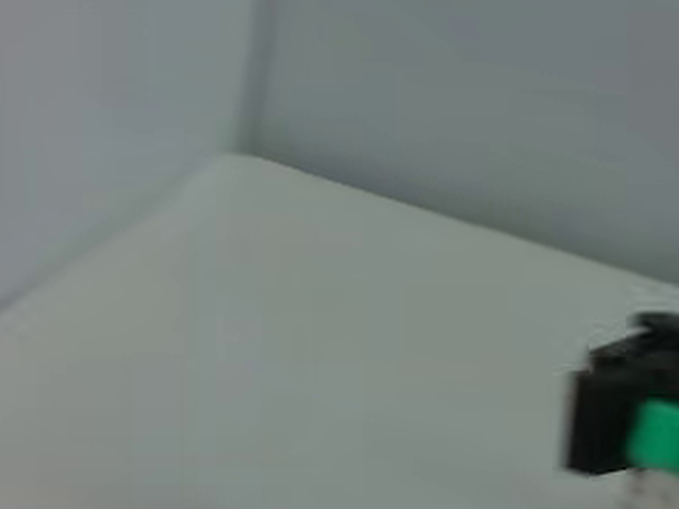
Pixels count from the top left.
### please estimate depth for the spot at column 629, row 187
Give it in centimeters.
It's roughly 82.0cm from the lens.

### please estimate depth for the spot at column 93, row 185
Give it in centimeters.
It's roughly 71.3cm from the lens.

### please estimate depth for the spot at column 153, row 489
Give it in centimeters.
It's roughly 56.6cm from the lens.

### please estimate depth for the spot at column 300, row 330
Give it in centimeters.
It's roughly 69.8cm from the lens.

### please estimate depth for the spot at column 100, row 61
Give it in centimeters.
It's roughly 67.6cm from the lens.

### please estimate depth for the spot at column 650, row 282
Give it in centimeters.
It's roughly 81.4cm from the lens.

